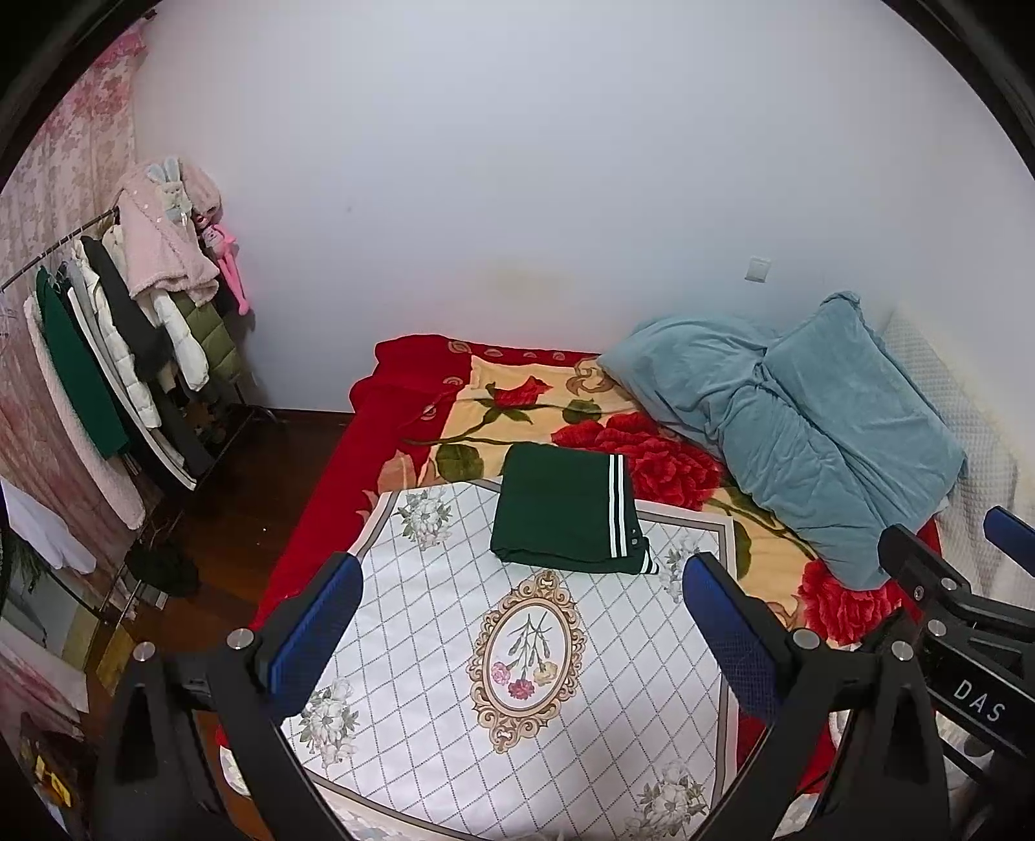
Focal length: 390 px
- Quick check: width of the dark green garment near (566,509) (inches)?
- 11.9 in
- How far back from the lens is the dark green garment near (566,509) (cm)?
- 81.4 cm
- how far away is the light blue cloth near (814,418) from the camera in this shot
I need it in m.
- 0.763 m
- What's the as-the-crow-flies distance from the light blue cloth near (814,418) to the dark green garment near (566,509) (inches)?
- 26.4 in
